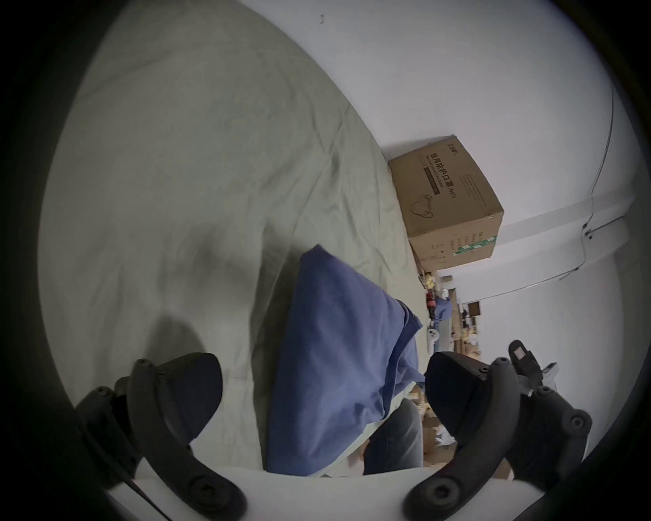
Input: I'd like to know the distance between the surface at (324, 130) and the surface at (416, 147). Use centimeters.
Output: 97.2 centimeters
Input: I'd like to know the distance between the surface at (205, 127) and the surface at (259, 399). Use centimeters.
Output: 21.6 centimeters
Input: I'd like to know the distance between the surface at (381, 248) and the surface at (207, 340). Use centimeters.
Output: 38.2 centimeters
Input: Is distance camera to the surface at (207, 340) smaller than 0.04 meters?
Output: no
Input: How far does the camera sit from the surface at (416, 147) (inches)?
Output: 38.3 inches
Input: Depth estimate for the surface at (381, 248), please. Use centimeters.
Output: 41.5 centimeters
